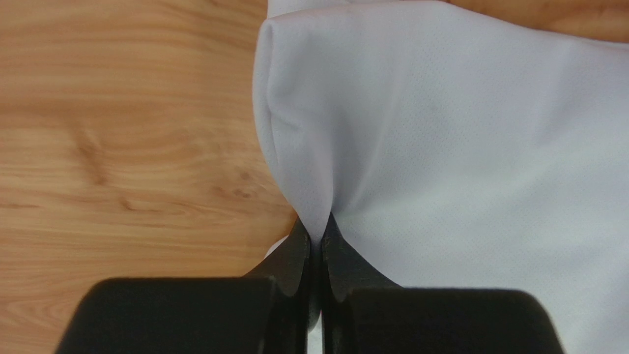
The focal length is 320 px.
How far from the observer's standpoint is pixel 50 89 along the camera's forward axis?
17.2 cm

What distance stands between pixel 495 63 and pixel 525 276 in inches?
4.57

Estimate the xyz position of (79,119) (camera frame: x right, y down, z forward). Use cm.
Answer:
(-13.3, -3.4, 17.5)

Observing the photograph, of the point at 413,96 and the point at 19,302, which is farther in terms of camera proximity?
the point at 19,302

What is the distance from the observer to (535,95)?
142mm

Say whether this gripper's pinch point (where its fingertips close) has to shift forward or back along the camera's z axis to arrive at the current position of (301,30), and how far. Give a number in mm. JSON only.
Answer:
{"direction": "back", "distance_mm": 19}

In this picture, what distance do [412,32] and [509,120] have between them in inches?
2.39

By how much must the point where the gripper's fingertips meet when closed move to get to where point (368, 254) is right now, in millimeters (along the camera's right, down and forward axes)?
(28, 22, 24)

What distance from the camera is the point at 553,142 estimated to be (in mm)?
148

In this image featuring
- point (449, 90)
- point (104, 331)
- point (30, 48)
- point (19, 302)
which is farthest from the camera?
point (19, 302)

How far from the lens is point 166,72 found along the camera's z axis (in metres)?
0.162

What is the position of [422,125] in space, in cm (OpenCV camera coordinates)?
(4.9, -2.6, 15.0)

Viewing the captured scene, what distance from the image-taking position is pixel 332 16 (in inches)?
5.19

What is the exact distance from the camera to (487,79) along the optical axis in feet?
0.464

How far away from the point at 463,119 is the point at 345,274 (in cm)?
10.4

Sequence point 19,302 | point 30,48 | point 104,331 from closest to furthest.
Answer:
1. point 104,331
2. point 30,48
3. point 19,302

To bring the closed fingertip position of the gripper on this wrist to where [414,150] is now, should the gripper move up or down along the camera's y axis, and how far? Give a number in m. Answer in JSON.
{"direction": "up", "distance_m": 0.033}

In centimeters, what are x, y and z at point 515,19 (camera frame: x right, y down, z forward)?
(8.7, -7.1, 13.9)

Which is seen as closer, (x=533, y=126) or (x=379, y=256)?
(x=533, y=126)

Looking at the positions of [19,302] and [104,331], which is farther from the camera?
[19,302]

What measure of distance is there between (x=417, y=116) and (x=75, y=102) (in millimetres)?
181

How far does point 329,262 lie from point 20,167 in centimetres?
20.9

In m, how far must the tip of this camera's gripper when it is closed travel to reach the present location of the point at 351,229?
0.028

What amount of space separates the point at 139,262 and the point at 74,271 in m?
0.050

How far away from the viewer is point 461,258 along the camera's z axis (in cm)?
17.3

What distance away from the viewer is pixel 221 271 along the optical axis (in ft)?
0.645

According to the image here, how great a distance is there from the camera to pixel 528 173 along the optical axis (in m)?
0.155
